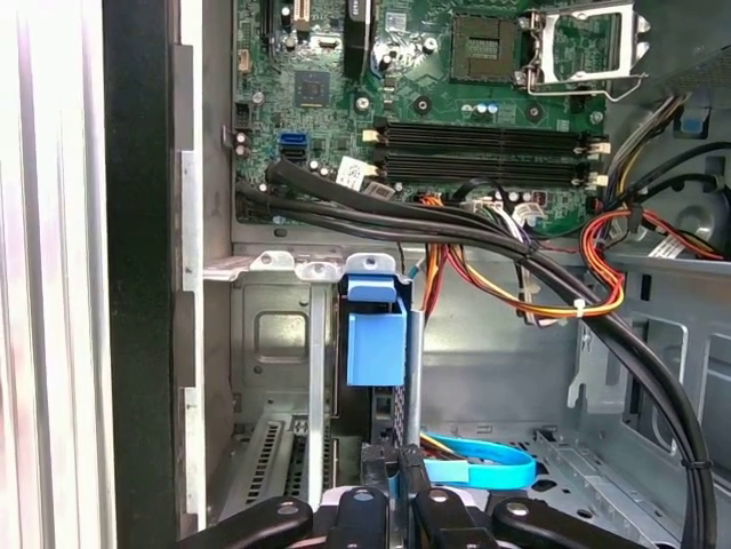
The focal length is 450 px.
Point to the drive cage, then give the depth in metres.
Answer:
[278, 343], 0.314 metres

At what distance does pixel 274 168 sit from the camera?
23.6 centimetres

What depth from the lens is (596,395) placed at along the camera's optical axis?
27.6 centimetres

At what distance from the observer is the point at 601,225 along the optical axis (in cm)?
29.3

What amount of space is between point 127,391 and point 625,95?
1.022ft

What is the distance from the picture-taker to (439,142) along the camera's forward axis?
0.290 meters

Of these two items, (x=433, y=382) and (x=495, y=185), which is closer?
(x=495, y=185)

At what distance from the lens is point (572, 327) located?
333mm

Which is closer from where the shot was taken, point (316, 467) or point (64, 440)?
point (316, 467)

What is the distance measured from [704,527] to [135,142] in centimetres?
27.2

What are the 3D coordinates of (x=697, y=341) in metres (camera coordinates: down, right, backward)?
(0.031, 0.165, -0.222)

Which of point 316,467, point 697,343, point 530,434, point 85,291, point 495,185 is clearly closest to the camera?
point 316,467

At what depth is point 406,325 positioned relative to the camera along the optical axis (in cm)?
16.4

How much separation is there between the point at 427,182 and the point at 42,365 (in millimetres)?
290

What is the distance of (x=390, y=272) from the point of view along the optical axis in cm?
15.9

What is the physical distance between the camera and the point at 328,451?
0.561 ft

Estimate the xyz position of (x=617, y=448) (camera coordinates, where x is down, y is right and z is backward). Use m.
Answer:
(0.108, 0.160, -0.284)

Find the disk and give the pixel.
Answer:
(376, 343)

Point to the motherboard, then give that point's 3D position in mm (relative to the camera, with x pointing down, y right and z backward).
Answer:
(343,103), at (-112, -14, -287)

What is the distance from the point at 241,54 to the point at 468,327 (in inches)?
9.30
